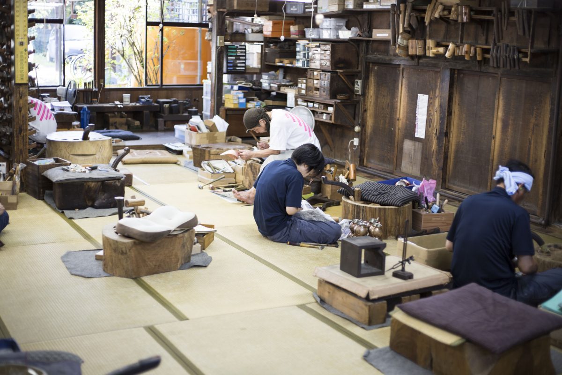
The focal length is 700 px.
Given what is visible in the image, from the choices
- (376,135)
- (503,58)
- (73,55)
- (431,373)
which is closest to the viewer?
(431,373)

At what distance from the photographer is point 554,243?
5.78 meters

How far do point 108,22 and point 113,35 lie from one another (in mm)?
256

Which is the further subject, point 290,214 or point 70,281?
point 290,214

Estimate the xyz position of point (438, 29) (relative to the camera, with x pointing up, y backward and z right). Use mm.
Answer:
(1961, -8672, 1955)

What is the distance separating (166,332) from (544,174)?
4739 mm

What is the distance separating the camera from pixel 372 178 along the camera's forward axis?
1000 centimetres

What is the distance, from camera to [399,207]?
22.3 feet

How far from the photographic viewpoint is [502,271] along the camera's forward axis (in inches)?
181

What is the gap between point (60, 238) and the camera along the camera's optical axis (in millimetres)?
6516

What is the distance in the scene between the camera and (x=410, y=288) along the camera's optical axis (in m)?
4.70

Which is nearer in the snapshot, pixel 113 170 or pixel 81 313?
pixel 81 313

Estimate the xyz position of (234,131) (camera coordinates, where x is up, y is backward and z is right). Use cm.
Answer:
(99, -1229, -81)

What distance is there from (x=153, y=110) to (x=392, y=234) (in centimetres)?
813

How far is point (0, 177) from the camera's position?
311 inches

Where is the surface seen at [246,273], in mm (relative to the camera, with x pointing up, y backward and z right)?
(-700, -5648, -279)

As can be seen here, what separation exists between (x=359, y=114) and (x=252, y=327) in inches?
246

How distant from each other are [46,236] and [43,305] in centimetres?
186

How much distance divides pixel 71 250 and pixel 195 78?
915 centimetres

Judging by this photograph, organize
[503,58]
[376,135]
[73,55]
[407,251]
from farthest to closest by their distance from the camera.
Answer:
[73,55] > [376,135] > [503,58] > [407,251]

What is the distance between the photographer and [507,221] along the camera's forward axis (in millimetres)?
4488

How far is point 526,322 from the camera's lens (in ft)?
12.7
